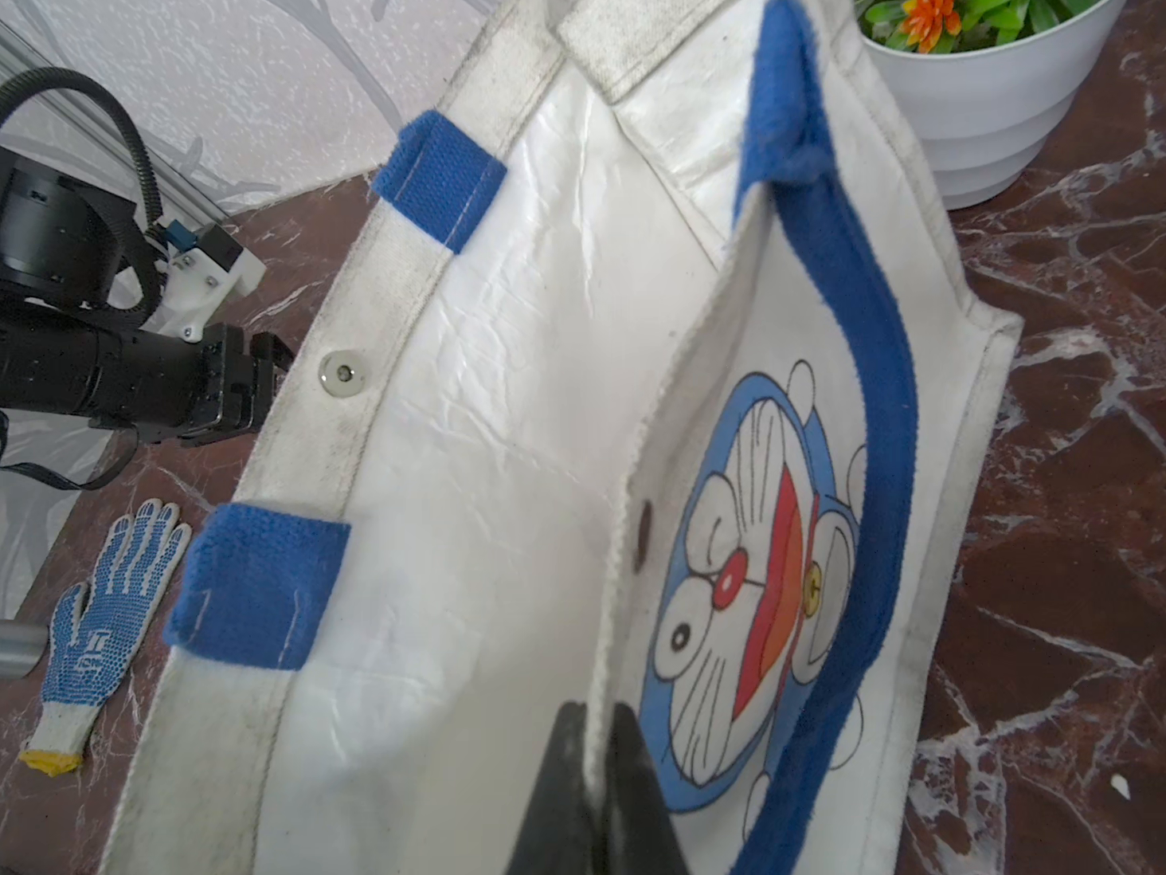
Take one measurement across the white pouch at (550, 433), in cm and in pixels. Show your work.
True size ≈ 29.7 cm
Edge pixels: (291, 373), (962, 530)
Size in the image = √((962 − 291)² + (530 − 373)²) = 689 px
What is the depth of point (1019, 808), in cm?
22.6
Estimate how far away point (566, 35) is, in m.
0.183
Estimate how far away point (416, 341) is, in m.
0.209
